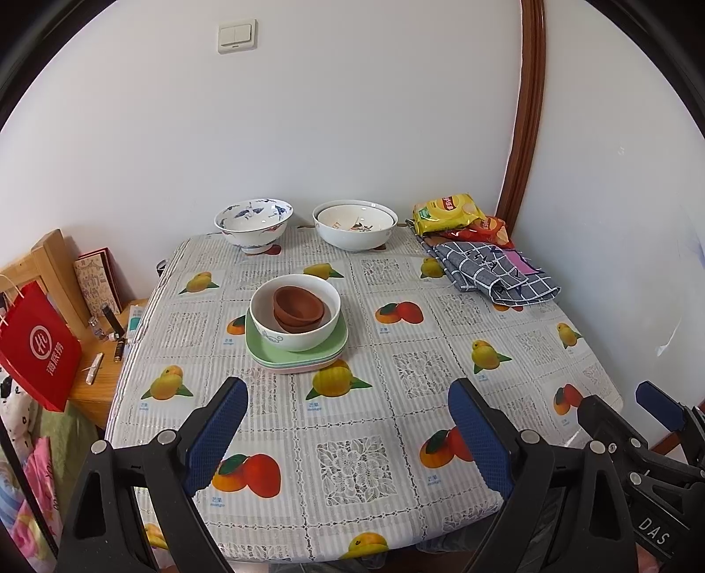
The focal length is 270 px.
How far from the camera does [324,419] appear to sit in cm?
31.2

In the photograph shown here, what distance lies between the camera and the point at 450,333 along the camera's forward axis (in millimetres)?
435

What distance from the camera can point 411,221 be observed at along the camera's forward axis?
726 millimetres

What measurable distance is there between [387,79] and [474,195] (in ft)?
1.46

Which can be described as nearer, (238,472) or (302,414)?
(238,472)

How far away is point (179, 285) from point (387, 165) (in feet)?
1.91

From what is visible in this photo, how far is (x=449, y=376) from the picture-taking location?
1.203 feet

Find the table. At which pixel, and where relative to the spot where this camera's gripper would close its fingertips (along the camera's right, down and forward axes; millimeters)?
(507, 318), offset (313, -13, 337)

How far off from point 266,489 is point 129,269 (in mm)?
800

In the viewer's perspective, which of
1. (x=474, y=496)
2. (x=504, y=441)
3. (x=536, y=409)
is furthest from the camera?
(x=536, y=409)

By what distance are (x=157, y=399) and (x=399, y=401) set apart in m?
0.34

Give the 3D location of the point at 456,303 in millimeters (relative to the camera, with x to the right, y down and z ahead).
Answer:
(206, -6, 489)

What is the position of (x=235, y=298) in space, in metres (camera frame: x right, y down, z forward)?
(-0.205, -0.015, 0.463)

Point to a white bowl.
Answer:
(295, 311)

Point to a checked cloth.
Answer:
(496, 273)

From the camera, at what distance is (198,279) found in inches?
19.65

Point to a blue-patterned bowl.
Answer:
[254, 223]

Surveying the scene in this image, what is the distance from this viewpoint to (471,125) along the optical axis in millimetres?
588

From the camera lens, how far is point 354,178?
0.66 metres

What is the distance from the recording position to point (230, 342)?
0.39m

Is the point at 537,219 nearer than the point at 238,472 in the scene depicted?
No
